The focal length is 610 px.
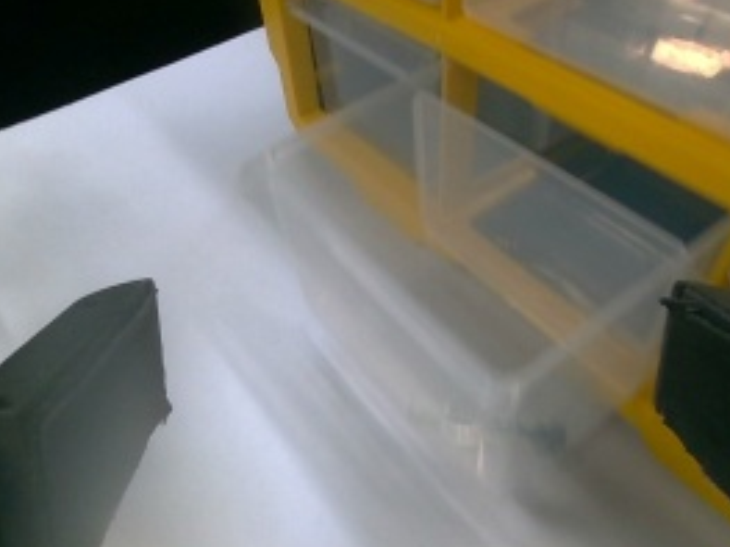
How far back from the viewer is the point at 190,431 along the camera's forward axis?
250mm

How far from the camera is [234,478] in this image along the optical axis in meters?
0.235

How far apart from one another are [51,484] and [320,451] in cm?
18.2

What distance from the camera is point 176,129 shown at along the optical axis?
40.5 cm

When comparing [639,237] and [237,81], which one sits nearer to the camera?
[639,237]

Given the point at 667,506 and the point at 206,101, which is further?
the point at 206,101

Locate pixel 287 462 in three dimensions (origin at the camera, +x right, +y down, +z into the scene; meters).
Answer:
(-0.031, 0.074, 0.238)

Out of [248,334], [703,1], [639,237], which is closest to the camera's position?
[703,1]

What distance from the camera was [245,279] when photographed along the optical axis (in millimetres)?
306

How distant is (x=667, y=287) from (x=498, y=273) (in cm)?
9.9

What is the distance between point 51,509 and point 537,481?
0.635 feet

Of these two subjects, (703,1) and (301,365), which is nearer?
(703,1)

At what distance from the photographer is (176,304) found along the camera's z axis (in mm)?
299

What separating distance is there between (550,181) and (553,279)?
0.046m

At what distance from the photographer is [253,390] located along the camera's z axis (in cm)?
26.1

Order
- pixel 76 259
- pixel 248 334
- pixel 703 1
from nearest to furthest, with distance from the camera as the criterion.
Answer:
pixel 703 1
pixel 248 334
pixel 76 259

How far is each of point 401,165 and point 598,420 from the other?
12.5 cm

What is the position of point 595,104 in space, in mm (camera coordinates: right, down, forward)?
(70, -51, 183)

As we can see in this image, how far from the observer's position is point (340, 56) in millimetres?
316

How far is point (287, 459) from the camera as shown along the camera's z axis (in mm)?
238

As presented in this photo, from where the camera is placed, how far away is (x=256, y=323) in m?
0.286

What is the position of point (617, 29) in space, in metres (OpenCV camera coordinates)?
(0.072, -0.070, 0.173)

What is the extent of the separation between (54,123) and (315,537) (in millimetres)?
355
